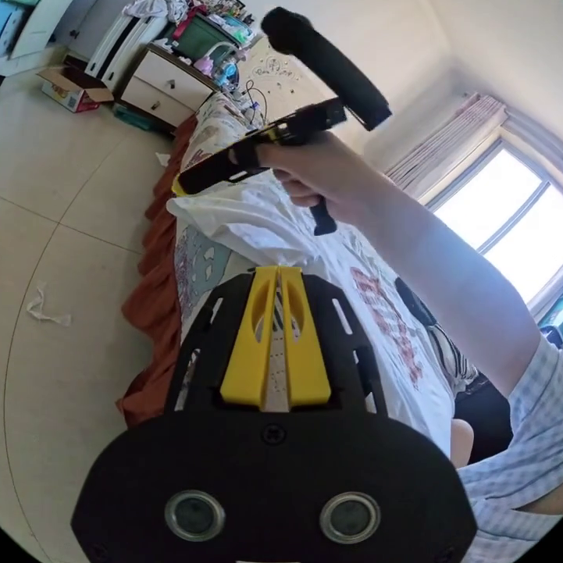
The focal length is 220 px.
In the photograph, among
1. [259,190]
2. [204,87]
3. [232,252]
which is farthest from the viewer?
[204,87]

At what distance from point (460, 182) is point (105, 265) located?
10.268 ft

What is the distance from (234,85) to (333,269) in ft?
5.622

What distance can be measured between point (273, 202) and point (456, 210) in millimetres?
2600

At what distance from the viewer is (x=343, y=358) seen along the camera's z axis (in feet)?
0.242

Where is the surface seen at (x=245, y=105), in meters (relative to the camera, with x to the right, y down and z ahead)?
(-0.240, -1.160, 1.151)

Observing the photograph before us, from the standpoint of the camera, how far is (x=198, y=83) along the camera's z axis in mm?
990

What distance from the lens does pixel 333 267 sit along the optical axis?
0.390m

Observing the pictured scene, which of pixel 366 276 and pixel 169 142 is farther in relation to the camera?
pixel 169 142

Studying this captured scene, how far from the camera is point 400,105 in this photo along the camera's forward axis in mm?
1788

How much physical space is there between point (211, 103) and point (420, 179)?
220.5 centimetres

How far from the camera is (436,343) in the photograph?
2.749 feet

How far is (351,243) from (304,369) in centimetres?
67.8

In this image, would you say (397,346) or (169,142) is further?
(169,142)

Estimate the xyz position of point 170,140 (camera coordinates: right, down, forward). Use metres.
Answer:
(-0.800, -0.989, 1.242)

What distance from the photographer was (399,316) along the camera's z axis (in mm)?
578

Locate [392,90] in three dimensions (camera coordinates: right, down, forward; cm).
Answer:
(123.7, -204.7, 163.0)

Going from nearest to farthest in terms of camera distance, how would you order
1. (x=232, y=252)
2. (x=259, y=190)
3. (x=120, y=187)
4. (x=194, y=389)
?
(x=194, y=389) < (x=232, y=252) < (x=259, y=190) < (x=120, y=187)

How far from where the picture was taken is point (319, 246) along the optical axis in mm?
402

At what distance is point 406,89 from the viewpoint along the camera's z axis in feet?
5.327

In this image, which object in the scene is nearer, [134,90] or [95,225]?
[95,225]

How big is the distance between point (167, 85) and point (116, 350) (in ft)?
4.950

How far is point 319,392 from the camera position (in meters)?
0.064
